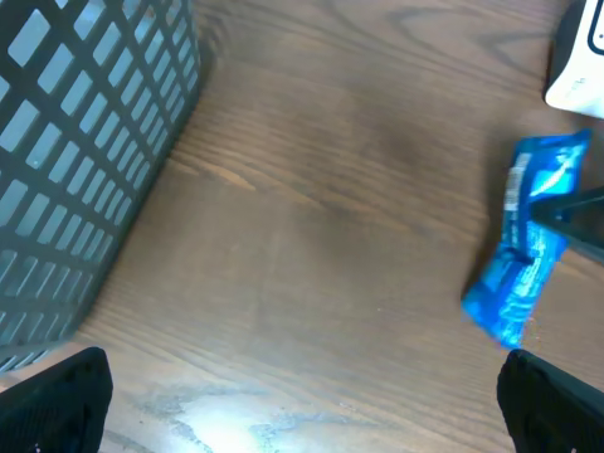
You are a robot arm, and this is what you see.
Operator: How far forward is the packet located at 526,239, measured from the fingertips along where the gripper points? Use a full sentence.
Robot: The remaining forward travel before the fingers are even with the packet located at 526,239 is 23.0 centimeters.
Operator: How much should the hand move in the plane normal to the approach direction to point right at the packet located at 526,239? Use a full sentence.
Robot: To line the gripper up with the packet located at 526,239 in its own frame, it should move 18.7 centimeters right and 8.6 centimeters down.
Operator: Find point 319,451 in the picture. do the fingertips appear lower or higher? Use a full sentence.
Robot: The fingertips are higher in the picture.
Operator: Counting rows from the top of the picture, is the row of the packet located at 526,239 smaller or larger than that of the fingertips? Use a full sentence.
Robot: The row number is smaller for the packet located at 526,239.
